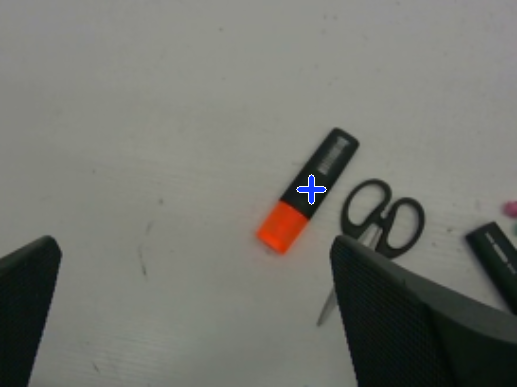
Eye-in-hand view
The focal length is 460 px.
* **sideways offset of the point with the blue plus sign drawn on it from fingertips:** 8.1 centimeters right
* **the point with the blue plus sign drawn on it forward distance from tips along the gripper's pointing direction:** 14.6 centimeters
